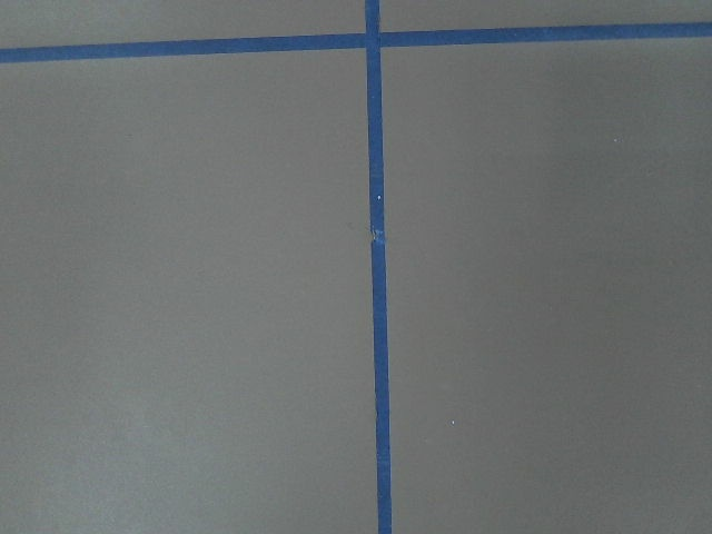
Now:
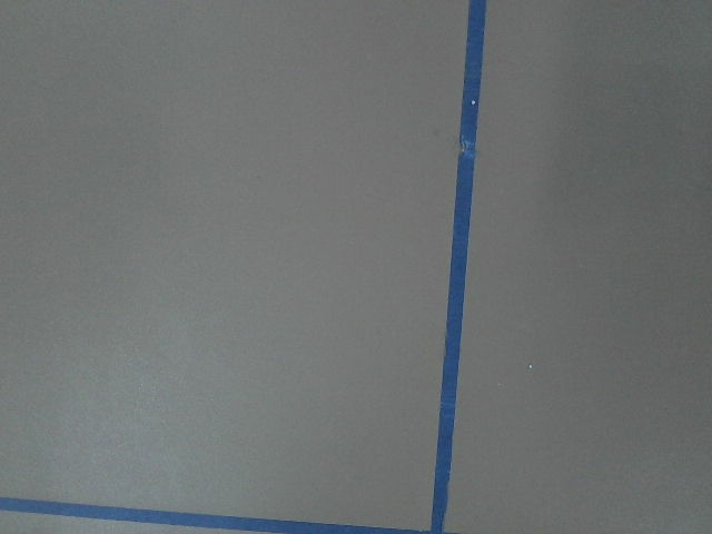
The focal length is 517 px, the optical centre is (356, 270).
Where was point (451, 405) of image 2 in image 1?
[386, 463]
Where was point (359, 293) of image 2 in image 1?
[296, 367]
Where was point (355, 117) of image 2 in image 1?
[279, 216]
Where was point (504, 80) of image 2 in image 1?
[403, 177]
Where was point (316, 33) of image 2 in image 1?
[241, 149]
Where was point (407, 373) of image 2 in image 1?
[344, 436]
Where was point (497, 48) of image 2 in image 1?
[395, 151]
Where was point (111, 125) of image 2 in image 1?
[70, 237]
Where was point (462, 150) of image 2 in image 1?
[373, 238]
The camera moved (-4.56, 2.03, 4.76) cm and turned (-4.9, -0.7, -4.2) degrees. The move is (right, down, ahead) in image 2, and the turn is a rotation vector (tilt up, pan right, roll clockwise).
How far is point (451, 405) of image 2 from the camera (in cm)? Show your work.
Match in image 1: (386, 463)
Lens distortion: small
Without the rotation = (386, 463) rotated by (4.9, 0.7, 4.2) degrees = (379, 416)
Disparity in x = 379 - 451 = -72 px
Pixels from centre = 379 - 356 = 23 px
Depth = (focal length · move right - pixels from centre · move ahead) / disparity = (517 · (-4.56) - 23 · 4.76) / (-72) = (-2357.52 - 109.48) / (-72) = -2467 / (-72) = 34.3 cm
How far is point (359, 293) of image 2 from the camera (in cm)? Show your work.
Match in image 1: (296, 367)
Lens distortion: small
Without the rotation = (296, 367) rotated by (4.9, 0.7, 4.2) degrees = (298, 317)
Disparity in x = 298 - 359 = -61 px
Pixels from centre = 298 - 356 = -58 px
Depth = (focal length · move right - pixels from centre · move ahead) / disparity = (517 · (-4.56) - (-58) · 4.76) / (-61) = (-2357.52 - (-276.08)) / (-61) = -2081.44 / (-61) = 34.1 cm
